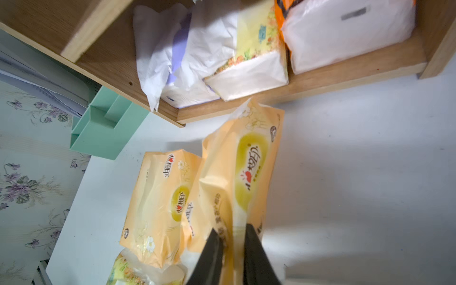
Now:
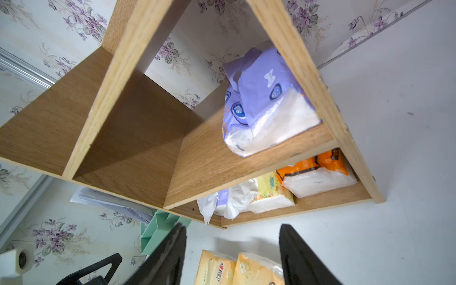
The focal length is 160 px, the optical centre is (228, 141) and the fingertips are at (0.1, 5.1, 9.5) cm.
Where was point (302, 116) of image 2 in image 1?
out of view
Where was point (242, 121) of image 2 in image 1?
out of view
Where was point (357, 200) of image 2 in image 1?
[397, 68]
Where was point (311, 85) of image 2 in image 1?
out of view
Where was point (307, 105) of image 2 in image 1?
out of view
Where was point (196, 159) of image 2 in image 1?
out of view
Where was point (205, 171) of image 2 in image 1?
out of view
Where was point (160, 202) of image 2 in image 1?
[57, 44]
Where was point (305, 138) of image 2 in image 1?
out of view
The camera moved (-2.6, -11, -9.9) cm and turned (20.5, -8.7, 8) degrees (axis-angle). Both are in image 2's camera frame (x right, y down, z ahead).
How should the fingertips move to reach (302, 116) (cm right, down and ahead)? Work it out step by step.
Same point in image 1: out of view, so can't triangulate
Depth ≈ 14.3 cm
Right of the camera = (x - centre x) × depth / focal length = (302 - 228) × 14.3 / 160 = 6.6 cm
Down from the camera = (y - centre y) × depth / focal length = (116 - 141) × 14.3 / 160 = -2.2 cm
Offset = (right, down, depth) - fingertips = (6.6, -2.2, 14.3) - (0.1, 5.1, 9.5) = (6.5, -7.3, 4.8) cm
Between the fingers? no
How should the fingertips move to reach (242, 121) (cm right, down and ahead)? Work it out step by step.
Same point in image 1: out of view, so can't triangulate
Depth ≈ 17.3 cm
Right of the camera ≈ 1.5 cm
Down from the camera ≈ -2.0 cm
Offset = (right, down, depth) - fingertips = (1.5, -2.0, 17.3) - (0.1, 5.1, 9.5) = (1.4, -7.1, 7.8) cm
Between the fingers? no
